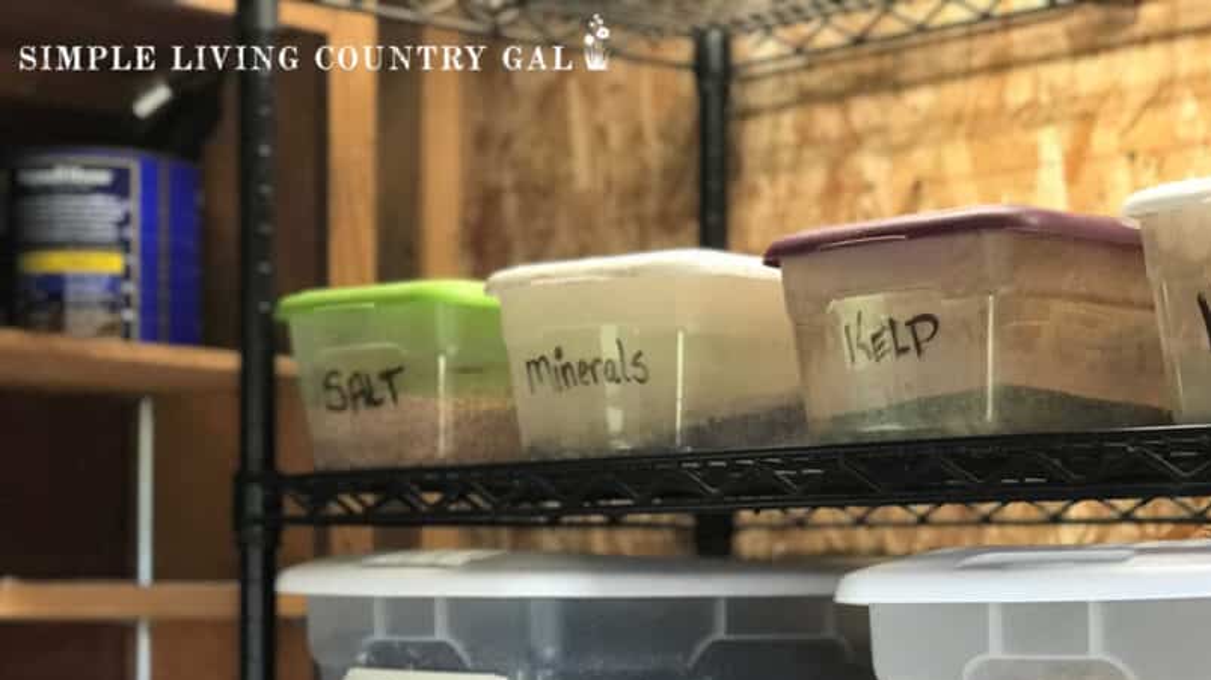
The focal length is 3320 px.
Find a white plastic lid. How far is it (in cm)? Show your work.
Pixel: (552, 575)
Endpoints: (282, 575), (839, 579)
Size in the image = sqrt((839 - 282)^2 + (579 - 575)^2) = 557 px
Real size ≈ 36.5 cm
Depth = focal length * real size / size in the image = 3320 * 36.5 / 557 = 217.6 cm
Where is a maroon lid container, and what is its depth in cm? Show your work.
Pixel: (959, 223)
Endpoints: (768, 249), (1136, 228)
Size in the image = sqrt((1136 - 768)^2 + (249 - 228)^2) = 369 px
Real size ≈ 21.5 cm
Depth = focal length * real size / size in the image = 3320 * 21.5 / 369 = 193.4 cm
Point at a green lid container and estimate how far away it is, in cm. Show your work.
Pixel: (403, 376)
Endpoints: (279, 320), (511, 409)
Size in the image = sqrt((511 - 279)^2 + (409 - 320)^2) = 248 px
Real size ≈ 16.9 cm
Depth = focal length * real size / size in the image = 3320 * 16.9 / 248 = 226.2 cm
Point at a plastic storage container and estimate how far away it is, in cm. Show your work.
Pixel: (572, 671)
Endpoints: (321, 671), (869, 667)
Size in the image = sqrt((869 - 321)^2 + (671 - 667)^2) = 548 px
Real size ≈ 36.0 cm
Depth = focal length * real size / size in the image = 3320 * 36.0 / 548 = 218.1 cm
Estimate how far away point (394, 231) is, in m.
2.659
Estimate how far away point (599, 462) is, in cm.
207.8
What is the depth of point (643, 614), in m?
2.182
